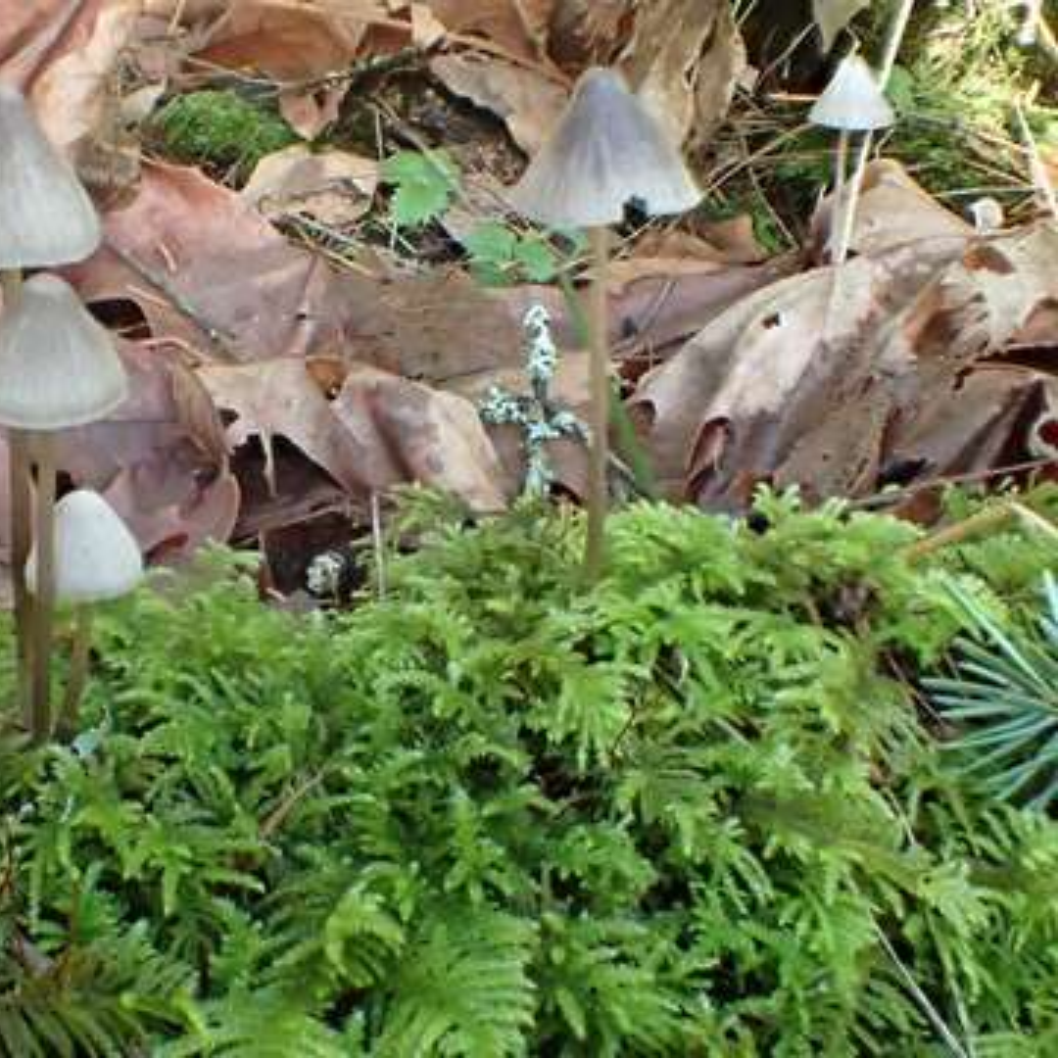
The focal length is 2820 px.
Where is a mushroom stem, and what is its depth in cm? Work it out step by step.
Pixel: (19, 533)
Edge pixels: (13, 268), (24, 715)
Size in the image = √((24 - 13)² + (715 - 268)²) = 447 px
Actual size ≈ 5.8 cm
Depth = focal length × actual size / size in the image = 2820 × 5.8 / 447 = 36.6 cm
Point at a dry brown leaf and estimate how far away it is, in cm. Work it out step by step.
Pixel: (360, 427)
Edge pixels: (201, 377), (498, 465)
Size in the image = √((498 - 201)² + (465 - 377)²) = 310 px
Actual size ≈ 5.2 cm
Depth = focal length × actual size / size in the image = 2820 × 5.2 / 310 = 47.3 cm
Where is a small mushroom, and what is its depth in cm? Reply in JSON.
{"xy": [7, 236], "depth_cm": 33.8}
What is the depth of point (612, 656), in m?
0.36
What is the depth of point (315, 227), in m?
0.56
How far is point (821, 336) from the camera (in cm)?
49.7
